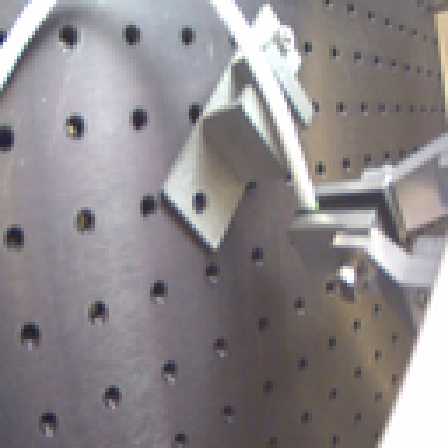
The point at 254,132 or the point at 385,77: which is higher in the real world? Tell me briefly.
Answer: Of the point at 254,132 and the point at 385,77, the point at 254,132 is higher.
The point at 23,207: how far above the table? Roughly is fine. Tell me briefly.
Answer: Relative to the table, the height of the point at 23,207 is 0 inches.
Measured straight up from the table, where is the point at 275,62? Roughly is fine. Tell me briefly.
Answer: Measured up from the table, the point at 275,62 is at 1 inch.
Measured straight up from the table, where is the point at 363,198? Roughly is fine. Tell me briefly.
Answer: Measured up from the table, the point at 363,198 is at 2 inches.
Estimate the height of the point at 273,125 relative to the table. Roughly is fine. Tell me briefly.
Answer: The point at 273,125 is 1 inch above the table.
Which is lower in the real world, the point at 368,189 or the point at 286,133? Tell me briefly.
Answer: The one that's lower is the point at 286,133.
